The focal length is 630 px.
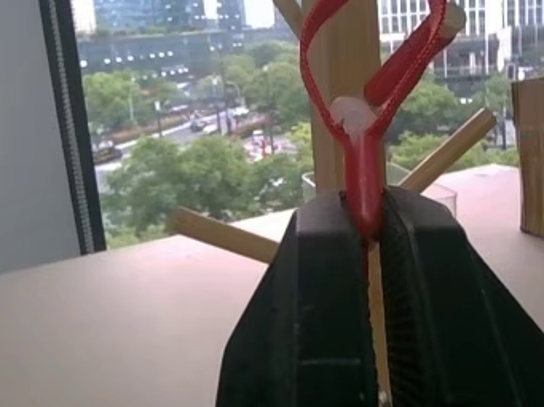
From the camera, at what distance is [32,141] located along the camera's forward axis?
2.510 ft

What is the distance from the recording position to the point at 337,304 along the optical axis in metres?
0.068

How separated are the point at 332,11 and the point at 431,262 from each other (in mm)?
51

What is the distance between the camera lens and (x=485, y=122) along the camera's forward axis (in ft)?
0.775

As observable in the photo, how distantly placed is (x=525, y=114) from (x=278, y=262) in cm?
51.1

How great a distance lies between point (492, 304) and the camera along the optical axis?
6.9 cm

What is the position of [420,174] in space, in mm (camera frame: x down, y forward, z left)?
(-11, 228, -54)

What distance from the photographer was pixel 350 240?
0.079 meters

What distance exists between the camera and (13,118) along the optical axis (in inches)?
29.37

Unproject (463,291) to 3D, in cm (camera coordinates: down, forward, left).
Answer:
(1.0, 7.0, -2.1)

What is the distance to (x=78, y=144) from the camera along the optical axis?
0.801 metres

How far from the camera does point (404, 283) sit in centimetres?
7.4

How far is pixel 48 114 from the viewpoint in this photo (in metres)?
0.780

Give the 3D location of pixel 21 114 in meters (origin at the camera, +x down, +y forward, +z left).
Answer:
(-0.106, 0.751, 0.293)

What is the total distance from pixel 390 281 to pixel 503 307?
0.015m
